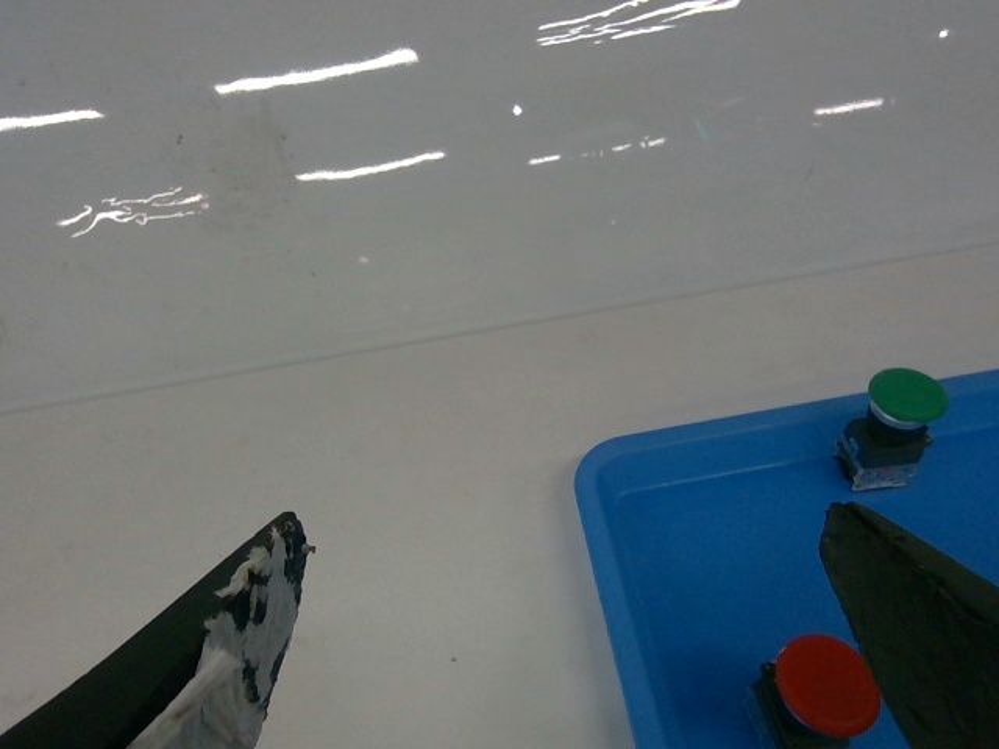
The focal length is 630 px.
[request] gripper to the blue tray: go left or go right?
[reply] right
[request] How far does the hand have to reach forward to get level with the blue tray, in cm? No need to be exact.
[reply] approx. 21 centimetres
